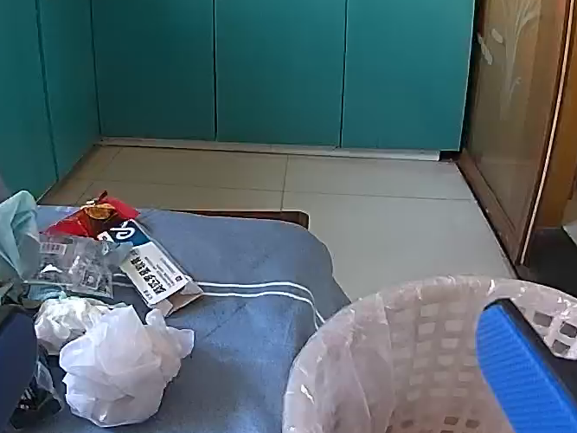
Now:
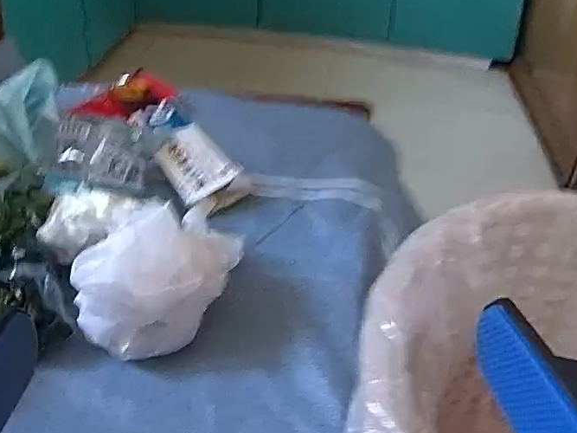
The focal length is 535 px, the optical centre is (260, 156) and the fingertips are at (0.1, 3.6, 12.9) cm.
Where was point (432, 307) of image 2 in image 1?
[351, 379]
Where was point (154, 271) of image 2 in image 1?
[123, 356]
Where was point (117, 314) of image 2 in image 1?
[95, 391]
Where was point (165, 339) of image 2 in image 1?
[134, 410]
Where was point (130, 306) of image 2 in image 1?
[105, 384]
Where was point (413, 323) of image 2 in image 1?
[333, 392]
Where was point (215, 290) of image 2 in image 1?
[172, 371]
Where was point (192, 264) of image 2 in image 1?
[153, 350]
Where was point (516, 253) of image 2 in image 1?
[426, 330]
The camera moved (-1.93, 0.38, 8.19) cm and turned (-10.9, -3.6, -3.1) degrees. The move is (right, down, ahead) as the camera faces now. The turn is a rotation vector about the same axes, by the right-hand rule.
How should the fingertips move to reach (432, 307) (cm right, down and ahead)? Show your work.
In image 1: (351, 379)
Lens distortion: too large to triangulate
Estimated depth ≈ 27.2 cm
Right of the camera ≈ 9.4 cm
Down from the camera ≈ 8.2 cm
From the fingertips = (right, down, depth) − fingertips = (9.4, 8.2, 27.2) − (0.1, 3.6, 12.9) = (9.3, 4.6, 14.3) cm
Would the fingertips close on that exact spot? no
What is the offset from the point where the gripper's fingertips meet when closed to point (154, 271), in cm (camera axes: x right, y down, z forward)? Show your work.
In image 1: (123, 356)
Lens distortion: too large to triangulate
Estimated depth ≈ 24.6 cm
Right of the camera ≈ -5.0 cm
Down from the camera ≈ 5.5 cm
From the fingertips = (right, down, depth) − fingertips = (-5.0, 5.5, 24.6) − (0.1, 3.6, 12.9) = (-5.1, 1.9, 11.7) cm
Would the fingertips close on that exact spot? no
